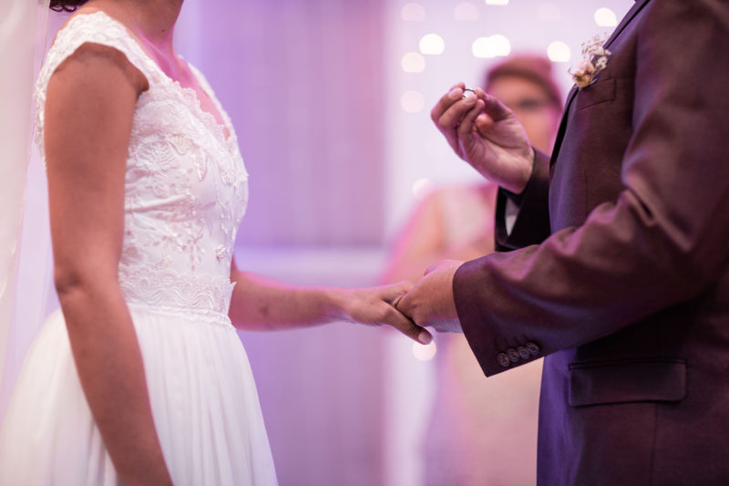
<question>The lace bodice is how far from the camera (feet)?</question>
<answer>The lace bodice sits 4 feet from the camera.</answer>
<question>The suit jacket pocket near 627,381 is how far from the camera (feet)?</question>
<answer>The suit jacket pocket near 627,381 sits 4 feet from the camera.</answer>
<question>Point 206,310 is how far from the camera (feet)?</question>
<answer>Point 206,310 sits 5 feet from the camera.</answer>
